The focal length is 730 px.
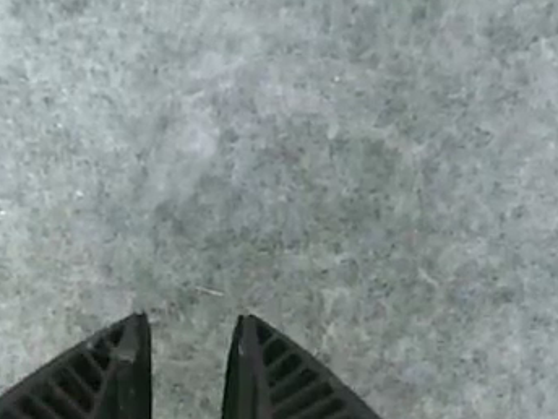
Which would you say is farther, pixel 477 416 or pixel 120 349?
pixel 477 416

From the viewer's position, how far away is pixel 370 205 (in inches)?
6.01

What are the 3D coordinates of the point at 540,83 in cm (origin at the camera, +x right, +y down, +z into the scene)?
(5.3, -2.6, 16.0)

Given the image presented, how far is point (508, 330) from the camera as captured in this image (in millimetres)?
159

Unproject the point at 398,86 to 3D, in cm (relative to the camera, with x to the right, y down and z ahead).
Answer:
(2.4, -2.5, 15.4)

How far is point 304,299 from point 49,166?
0.187 ft

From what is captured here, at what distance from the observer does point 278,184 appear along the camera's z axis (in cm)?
14.9

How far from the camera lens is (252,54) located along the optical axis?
5.81 inches

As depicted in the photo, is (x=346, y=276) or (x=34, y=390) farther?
(x=346, y=276)

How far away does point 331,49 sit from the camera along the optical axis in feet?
0.50

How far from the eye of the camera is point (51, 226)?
13.9 centimetres

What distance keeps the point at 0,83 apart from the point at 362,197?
7.5 cm

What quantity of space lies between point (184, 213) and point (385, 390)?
5.4cm

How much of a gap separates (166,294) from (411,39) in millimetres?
71

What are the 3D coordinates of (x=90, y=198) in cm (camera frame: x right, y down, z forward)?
(-3.7, -0.2, 14.0)

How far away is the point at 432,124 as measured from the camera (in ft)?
0.51

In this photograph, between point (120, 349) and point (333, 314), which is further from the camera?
point (333, 314)

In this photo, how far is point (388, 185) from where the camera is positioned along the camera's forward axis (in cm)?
15.4

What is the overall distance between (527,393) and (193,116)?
0.290ft

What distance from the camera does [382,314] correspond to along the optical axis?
0.15 m
